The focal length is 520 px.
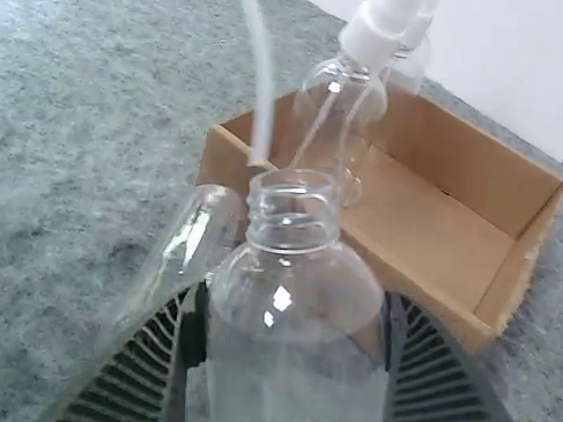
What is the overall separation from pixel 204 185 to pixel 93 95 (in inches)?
3.75

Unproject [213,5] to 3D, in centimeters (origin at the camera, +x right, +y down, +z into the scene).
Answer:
(-5.8, -17.4, 43.8)

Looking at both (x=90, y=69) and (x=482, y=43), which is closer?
(x=90, y=69)

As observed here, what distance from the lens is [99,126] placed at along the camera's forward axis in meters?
0.295

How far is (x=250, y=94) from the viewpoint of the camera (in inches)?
14.26

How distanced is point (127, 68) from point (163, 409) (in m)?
0.288

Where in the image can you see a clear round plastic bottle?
(289, 258)

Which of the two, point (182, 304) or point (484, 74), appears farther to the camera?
point (484, 74)

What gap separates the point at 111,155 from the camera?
28.2 cm

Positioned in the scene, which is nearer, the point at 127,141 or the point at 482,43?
the point at 127,141

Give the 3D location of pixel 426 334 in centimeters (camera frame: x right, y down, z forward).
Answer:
(3.0, 2.6, 10.9)

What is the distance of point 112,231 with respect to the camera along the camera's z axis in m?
0.248

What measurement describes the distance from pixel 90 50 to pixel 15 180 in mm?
127

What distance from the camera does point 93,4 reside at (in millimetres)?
379

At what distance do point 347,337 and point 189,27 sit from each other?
1.126ft

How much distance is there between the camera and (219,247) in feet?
0.838

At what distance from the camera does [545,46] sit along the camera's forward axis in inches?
17.02

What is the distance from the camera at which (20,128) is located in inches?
10.87
